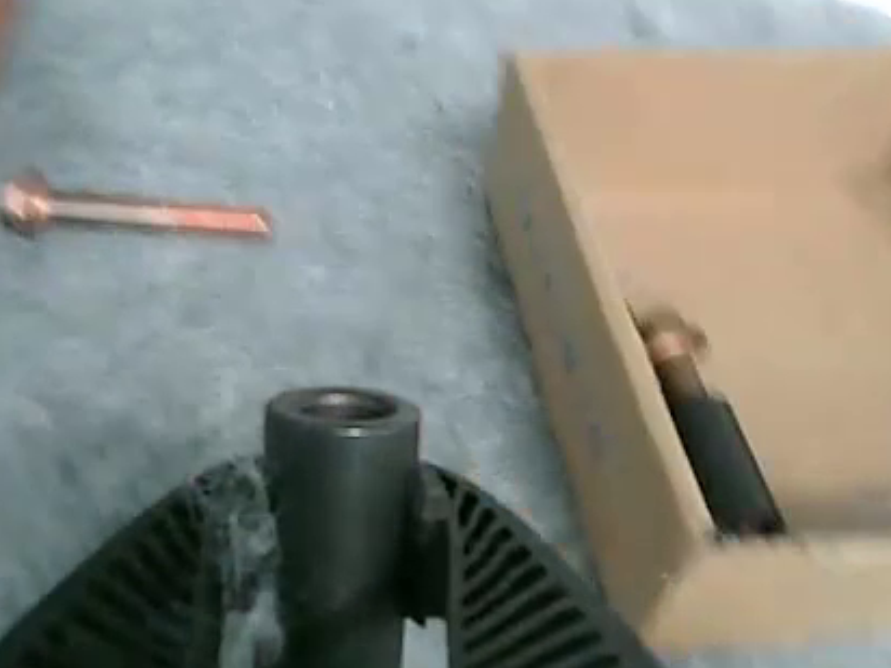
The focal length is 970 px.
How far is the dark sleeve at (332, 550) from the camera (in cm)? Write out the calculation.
Actual size ≈ 1.6 cm
Endpoints: (276, 550), (413, 552)
Apparent size = √((413 - 276)² + (552 - 550)²) = 137 px
Depth = focal length · actual size / apparent size = 970 · 1.6 / 137 = 11.3 cm
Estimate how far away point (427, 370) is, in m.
0.259
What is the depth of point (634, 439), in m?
0.197
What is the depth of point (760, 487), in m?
0.223
